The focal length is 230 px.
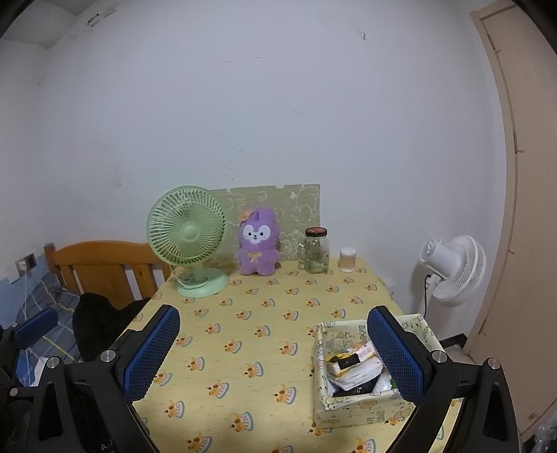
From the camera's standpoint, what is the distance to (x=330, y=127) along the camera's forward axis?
2.416ft

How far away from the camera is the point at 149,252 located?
0.814m

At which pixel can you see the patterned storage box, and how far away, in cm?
[355,409], 19.9 cm

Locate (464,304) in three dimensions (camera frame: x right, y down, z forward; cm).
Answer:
(109.7, 42.6, 94.0)

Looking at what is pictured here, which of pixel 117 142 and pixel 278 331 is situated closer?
pixel 278 331

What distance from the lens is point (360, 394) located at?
0.833 feet

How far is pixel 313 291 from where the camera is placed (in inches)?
24.93

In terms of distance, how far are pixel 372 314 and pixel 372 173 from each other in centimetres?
77.6

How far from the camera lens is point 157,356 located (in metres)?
0.075

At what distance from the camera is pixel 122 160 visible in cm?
74.8

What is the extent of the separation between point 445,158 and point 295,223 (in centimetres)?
71.7

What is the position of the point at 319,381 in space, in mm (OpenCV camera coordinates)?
(54, 194, 235)

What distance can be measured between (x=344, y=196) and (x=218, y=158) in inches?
18.59

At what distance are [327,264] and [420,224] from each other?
0.460m

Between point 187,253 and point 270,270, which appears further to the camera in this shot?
point 270,270

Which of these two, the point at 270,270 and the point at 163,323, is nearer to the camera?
the point at 163,323

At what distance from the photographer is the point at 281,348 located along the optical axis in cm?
41.7

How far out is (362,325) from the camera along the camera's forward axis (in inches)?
13.33

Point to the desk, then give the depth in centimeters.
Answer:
[259, 320], 51.2 centimeters
